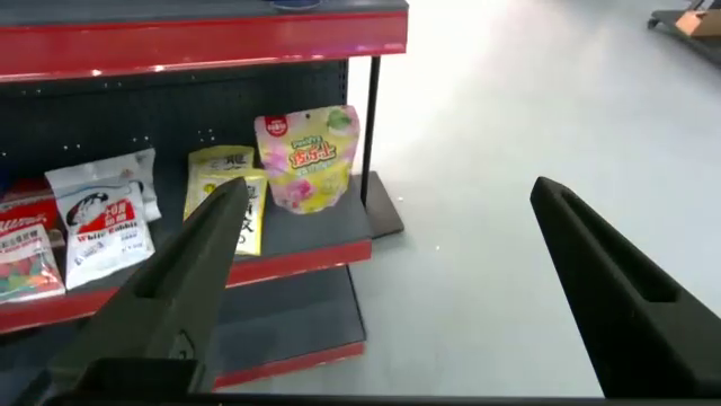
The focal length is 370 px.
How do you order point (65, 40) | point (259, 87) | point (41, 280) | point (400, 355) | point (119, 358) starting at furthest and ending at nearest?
point (400, 355) → point (259, 87) → point (41, 280) → point (65, 40) → point (119, 358)

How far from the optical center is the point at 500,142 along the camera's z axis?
1.685 m

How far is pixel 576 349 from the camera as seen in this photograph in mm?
1145

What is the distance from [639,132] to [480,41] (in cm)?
96.0

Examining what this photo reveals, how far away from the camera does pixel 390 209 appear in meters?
1.392

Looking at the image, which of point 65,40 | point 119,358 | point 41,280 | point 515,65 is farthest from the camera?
point 515,65

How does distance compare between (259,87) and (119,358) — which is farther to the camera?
(259,87)

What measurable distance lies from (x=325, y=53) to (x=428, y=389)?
0.958 meters

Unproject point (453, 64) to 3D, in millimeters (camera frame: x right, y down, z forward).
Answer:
(492, -756, 1964)

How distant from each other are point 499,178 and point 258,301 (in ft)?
3.574

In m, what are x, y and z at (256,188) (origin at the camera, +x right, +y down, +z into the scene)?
(-0.206, -0.034, 0.725)

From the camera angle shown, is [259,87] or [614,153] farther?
[614,153]

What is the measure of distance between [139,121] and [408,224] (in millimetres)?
918

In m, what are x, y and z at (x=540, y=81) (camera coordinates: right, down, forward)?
(0.968, -0.676, 1.992)

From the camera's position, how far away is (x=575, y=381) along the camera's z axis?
42.89 inches

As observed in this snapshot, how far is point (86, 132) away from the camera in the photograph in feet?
2.316

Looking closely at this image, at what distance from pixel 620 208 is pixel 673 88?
1.167 m

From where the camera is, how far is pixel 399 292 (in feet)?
3.911

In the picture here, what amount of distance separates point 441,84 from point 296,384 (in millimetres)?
1512

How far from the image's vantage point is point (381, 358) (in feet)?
3.495

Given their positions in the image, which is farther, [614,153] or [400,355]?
[614,153]

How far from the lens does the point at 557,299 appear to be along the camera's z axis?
124.1cm

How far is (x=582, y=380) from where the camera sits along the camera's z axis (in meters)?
1.092
